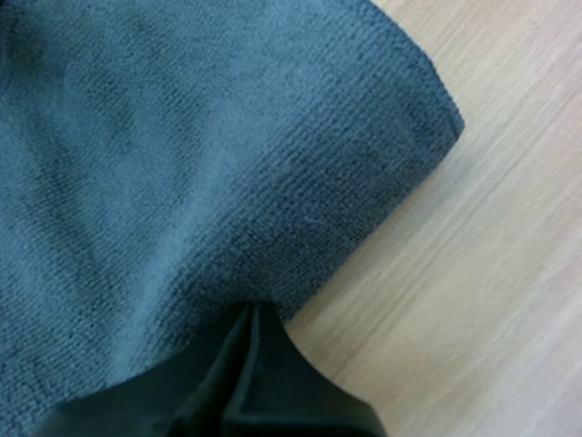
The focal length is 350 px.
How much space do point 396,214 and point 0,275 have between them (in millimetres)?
144

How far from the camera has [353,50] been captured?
0.322 feet

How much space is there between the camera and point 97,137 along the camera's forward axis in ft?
0.44

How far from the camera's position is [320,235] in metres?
0.11

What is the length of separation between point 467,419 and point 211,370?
0.09m

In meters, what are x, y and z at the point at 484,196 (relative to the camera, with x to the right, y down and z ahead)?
(0.067, -0.009, 0.124)

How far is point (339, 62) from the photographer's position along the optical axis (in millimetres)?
98

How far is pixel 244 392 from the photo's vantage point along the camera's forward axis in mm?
58

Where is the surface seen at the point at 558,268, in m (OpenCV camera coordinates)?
(0.087, 0.015, 0.114)

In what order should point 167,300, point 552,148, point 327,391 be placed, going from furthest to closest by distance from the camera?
point 552,148
point 167,300
point 327,391

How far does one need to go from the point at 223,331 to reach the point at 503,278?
9.3 cm

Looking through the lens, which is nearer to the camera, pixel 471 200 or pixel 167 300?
pixel 167 300

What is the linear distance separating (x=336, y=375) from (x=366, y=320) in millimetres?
21

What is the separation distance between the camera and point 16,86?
0.464 feet

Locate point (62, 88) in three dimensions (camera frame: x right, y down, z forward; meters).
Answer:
(-0.092, -0.053, 0.139)

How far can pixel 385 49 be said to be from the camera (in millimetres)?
98

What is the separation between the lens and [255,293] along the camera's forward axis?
10.6 cm

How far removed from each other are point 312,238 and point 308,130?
0.103ft

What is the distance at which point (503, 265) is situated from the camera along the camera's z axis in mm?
118

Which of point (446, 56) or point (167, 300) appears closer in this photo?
point (167, 300)

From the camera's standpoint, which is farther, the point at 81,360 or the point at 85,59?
the point at 85,59

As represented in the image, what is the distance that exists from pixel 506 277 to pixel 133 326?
4.84 inches

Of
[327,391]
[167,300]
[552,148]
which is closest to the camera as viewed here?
[327,391]
